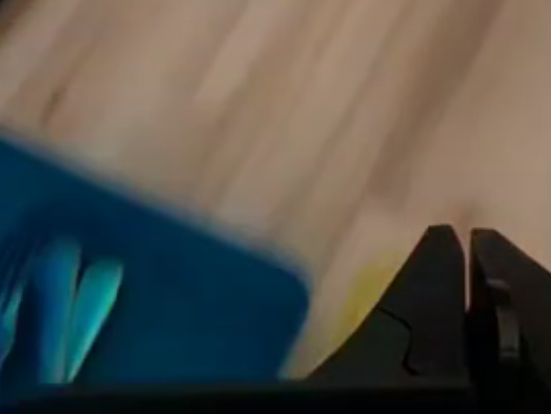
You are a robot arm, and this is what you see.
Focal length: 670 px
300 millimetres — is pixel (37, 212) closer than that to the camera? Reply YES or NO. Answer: NO
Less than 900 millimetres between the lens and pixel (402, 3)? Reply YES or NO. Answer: YES
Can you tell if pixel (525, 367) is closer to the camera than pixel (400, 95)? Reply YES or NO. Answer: YES
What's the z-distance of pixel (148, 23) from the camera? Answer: about 419 millimetres
